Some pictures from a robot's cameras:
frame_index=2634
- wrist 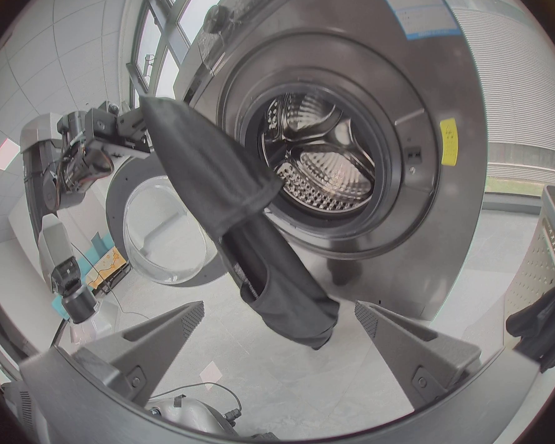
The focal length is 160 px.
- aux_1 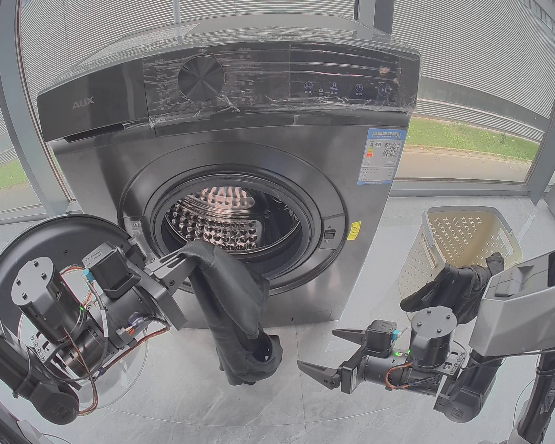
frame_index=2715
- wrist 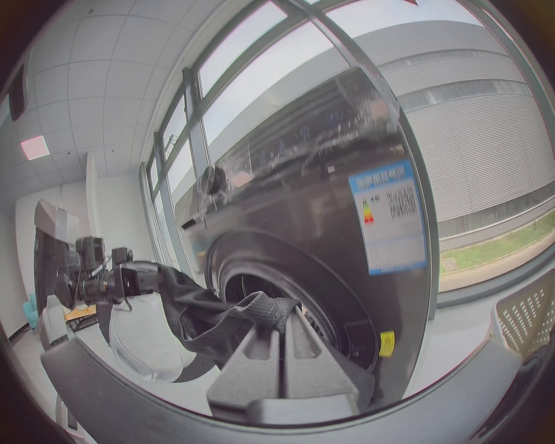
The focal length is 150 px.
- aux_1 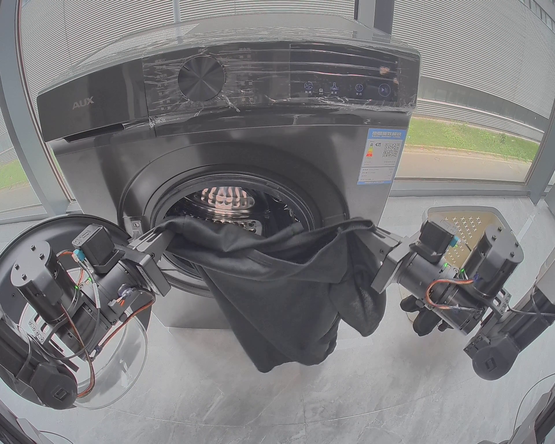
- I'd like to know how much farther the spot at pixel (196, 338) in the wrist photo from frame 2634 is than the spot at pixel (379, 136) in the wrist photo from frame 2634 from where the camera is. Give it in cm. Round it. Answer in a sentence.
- That's about 43 centimetres.
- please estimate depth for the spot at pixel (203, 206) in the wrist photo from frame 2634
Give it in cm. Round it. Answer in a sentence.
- It's 15 centimetres away.
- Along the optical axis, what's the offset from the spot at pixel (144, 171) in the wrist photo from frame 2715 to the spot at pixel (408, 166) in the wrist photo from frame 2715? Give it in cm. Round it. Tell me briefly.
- Close to -248 centimetres.
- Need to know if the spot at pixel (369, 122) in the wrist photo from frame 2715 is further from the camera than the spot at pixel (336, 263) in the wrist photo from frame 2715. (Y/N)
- N
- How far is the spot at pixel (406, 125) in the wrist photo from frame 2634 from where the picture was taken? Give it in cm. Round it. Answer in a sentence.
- The spot at pixel (406, 125) in the wrist photo from frame 2634 sits about 15 centimetres away.
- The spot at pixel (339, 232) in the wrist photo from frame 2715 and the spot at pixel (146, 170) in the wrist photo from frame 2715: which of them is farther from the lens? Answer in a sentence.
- The spot at pixel (146, 170) in the wrist photo from frame 2715 is the farther one.
